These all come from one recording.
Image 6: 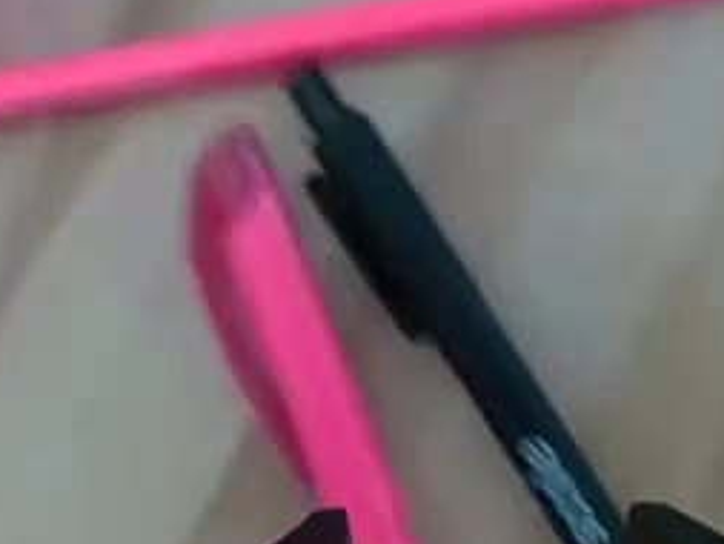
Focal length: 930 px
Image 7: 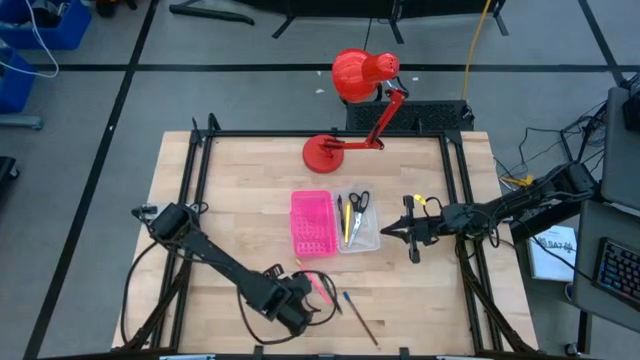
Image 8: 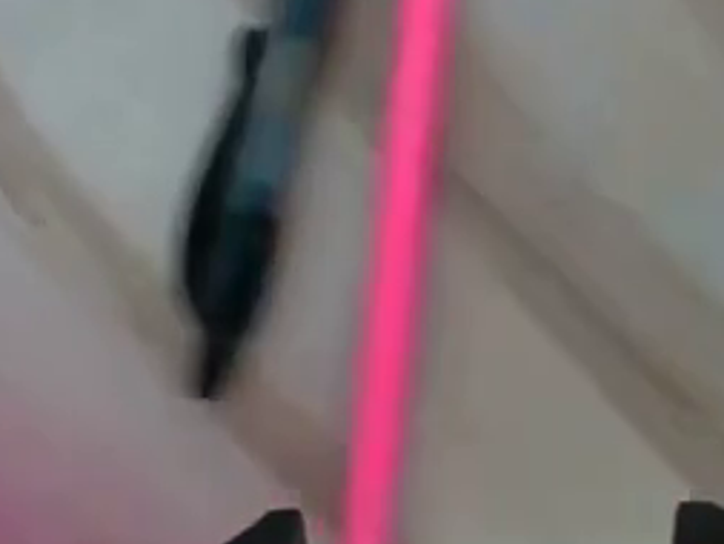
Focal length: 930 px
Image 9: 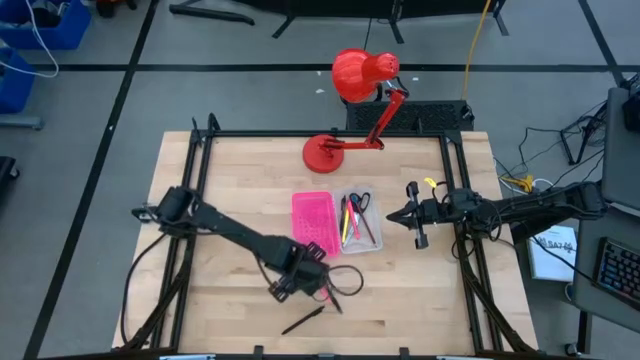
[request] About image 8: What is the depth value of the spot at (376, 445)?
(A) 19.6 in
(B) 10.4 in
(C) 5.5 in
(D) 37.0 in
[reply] C
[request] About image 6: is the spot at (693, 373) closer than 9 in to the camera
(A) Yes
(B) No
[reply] A
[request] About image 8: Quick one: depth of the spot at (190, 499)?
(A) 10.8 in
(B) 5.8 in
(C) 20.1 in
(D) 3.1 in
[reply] B
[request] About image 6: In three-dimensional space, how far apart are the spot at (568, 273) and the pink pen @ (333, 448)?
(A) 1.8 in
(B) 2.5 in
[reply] A
